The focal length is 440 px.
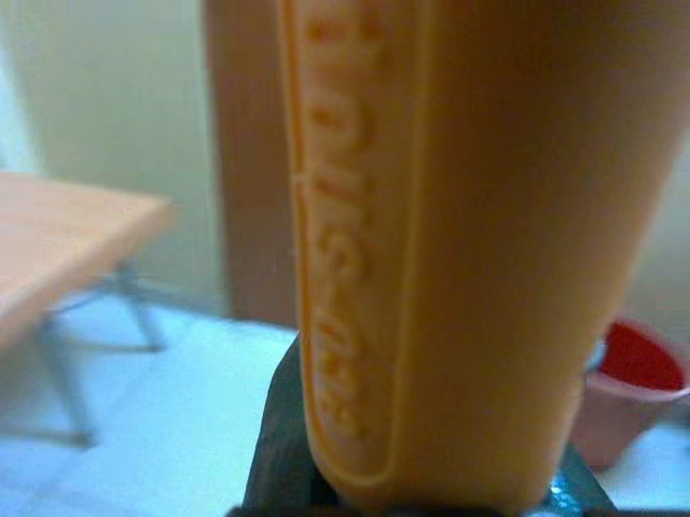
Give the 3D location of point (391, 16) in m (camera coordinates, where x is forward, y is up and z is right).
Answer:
(0.041, 0.023, 0.004)

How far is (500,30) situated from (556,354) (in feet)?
0.119

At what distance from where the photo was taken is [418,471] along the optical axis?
0.198 feet

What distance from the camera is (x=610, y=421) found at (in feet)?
2.791

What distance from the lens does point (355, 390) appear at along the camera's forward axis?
60 mm

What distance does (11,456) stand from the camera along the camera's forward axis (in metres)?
0.869

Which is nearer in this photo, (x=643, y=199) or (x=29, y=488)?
(x=643, y=199)

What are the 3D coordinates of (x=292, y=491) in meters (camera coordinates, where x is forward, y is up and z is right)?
(0.066, -0.035, -0.008)

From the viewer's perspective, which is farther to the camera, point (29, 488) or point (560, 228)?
point (29, 488)

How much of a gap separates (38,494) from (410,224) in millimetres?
1074

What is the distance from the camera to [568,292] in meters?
0.048

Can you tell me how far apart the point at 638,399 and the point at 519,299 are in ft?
3.123

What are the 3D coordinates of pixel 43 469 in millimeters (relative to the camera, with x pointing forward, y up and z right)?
(856, -413, -599)

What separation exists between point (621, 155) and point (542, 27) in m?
0.015

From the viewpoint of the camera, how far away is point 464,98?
0.042m

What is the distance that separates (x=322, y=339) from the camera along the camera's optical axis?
0.062 metres

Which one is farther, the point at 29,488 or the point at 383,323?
the point at 29,488

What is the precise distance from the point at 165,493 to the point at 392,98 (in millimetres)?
990

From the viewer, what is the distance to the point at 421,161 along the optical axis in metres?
0.045

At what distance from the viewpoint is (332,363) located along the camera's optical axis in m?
0.061
